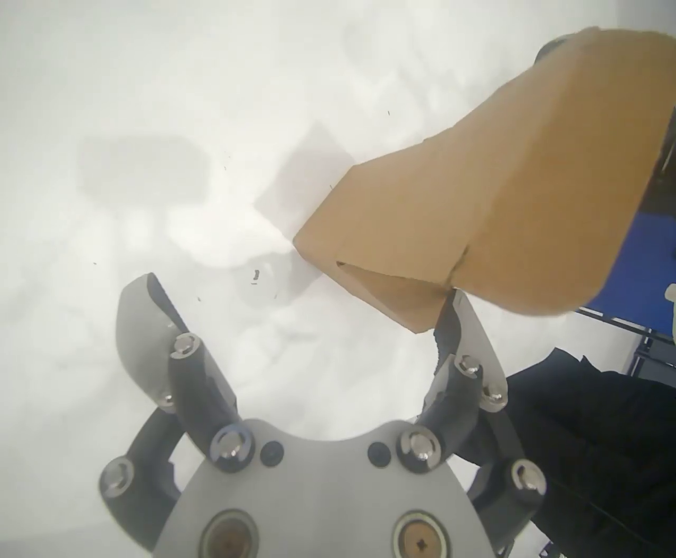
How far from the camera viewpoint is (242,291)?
19.4 centimetres

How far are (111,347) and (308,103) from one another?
0.720 ft

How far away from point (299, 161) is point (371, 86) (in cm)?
8.3

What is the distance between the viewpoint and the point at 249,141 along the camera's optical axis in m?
0.168

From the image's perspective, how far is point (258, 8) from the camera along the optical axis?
0.149m

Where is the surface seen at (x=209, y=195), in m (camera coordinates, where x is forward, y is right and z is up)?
(0.168, -0.080, 0.056)

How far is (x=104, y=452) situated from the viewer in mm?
181

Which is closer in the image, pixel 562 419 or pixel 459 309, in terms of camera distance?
pixel 459 309

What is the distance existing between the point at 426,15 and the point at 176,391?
30.2 cm

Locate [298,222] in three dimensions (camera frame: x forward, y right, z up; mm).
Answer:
(197, -23, 43)

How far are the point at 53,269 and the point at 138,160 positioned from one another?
3.33 inches

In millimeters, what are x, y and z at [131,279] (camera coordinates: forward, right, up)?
(162, -130, -1)

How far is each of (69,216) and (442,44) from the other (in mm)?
306

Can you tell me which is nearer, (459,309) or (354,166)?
(459,309)

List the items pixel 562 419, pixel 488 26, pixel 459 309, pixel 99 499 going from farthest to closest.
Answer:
pixel 562 419, pixel 488 26, pixel 99 499, pixel 459 309

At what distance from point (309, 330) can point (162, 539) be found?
0.184m

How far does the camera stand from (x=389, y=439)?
0.200 feet

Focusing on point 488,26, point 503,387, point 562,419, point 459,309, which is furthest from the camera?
point 562,419

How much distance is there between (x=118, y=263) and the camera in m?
0.157

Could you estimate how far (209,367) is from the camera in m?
0.079

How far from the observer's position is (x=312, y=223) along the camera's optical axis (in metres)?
0.187

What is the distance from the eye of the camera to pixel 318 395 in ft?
0.825

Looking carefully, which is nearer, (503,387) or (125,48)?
(503,387)
